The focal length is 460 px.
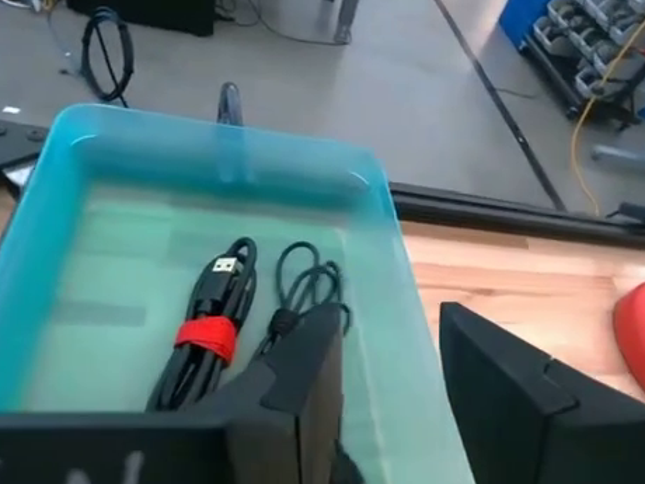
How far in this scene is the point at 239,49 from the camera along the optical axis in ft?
7.322

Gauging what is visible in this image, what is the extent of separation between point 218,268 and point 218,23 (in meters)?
2.423

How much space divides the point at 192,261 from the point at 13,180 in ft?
0.377

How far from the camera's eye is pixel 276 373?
0.070m

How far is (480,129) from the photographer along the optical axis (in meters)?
2.357

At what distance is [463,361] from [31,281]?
0.213m

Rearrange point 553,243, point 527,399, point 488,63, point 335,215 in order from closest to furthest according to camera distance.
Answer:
point 527,399, point 335,215, point 553,243, point 488,63

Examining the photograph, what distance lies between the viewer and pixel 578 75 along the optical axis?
2.670 m

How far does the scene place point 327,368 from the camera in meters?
0.078

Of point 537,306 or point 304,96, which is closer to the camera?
point 537,306

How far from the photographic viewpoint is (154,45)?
2.061m

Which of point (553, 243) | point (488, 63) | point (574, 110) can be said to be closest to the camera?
point (553, 243)

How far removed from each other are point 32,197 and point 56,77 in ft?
6.018

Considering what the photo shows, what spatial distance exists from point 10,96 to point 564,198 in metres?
2.316

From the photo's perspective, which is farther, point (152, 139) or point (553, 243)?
point (553, 243)

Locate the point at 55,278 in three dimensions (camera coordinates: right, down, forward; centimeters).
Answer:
(-14.2, 2.0, 25.1)

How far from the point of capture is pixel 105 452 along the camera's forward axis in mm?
37

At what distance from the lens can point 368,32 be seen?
2779 millimetres

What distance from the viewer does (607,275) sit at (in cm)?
38.9

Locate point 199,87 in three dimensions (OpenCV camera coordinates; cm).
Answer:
(-51.2, -64.8, 194.7)

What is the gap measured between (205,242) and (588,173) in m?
2.581

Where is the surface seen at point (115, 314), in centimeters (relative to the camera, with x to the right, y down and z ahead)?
(-11.2, 4.0, 25.3)

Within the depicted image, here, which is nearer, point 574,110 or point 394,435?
point 394,435
